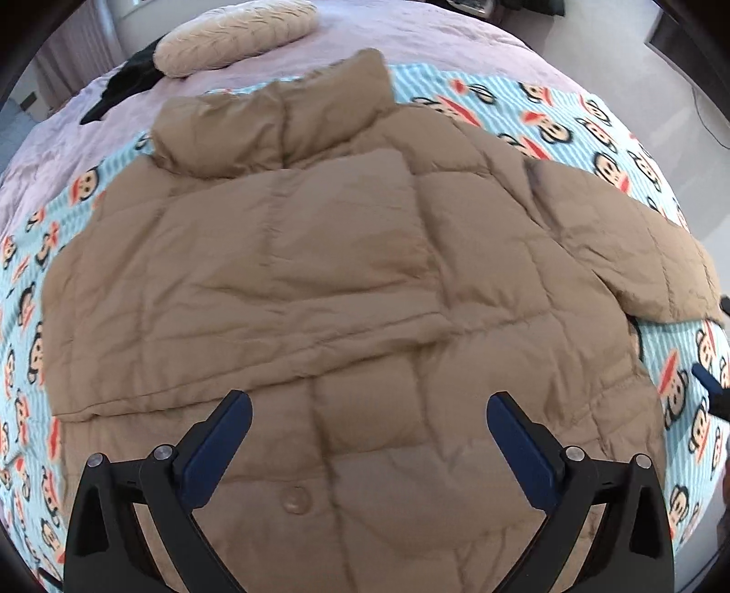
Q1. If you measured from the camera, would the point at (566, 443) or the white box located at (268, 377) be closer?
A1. No white box in view, so I can't say.

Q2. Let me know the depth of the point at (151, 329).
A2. Its depth is about 14.4 centimeters.

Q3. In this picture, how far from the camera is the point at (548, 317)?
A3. 15.6 centimeters or so.

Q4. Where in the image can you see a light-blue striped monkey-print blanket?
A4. (570, 132)

